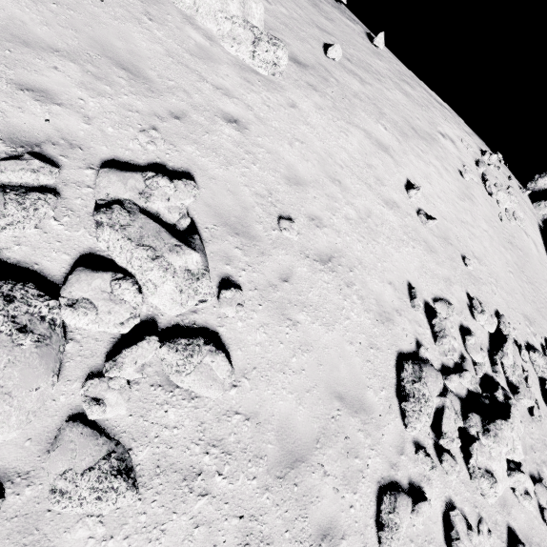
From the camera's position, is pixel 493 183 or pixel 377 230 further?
pixel 493 183

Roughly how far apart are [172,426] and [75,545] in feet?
4.44

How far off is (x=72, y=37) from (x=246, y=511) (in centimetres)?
866

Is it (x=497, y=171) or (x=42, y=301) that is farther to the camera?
(x=497, y=171)

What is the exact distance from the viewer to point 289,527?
4.35m

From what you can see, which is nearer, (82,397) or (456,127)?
(82,397)

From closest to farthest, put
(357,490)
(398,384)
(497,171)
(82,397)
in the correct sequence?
(82,397) → (357,490) → (398,384) → (497,171)

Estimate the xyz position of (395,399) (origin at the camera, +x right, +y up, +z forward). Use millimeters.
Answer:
(2674, -2751, 6699)

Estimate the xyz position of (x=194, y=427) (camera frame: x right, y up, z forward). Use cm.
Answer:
(-107, -209, 419)

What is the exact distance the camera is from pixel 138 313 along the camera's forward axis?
4.23 metres

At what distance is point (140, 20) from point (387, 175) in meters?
8.64

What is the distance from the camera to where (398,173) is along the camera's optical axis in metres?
11.7

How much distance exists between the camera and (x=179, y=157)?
19.7 feet

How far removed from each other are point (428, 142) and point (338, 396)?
14.2 meters

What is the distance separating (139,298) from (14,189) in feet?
7.23

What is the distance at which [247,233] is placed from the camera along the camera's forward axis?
621 centimetres

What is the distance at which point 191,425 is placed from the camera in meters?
4.18

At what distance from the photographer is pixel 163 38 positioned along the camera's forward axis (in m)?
7.40

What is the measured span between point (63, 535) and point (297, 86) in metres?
11.7

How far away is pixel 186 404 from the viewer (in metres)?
4.25

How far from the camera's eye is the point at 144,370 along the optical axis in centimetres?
404

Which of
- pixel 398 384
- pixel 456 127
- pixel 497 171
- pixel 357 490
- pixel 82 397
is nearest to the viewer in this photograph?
pixel 82 397

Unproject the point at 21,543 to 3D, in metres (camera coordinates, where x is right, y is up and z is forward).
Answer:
(-2.38, -2.54, 2.92)
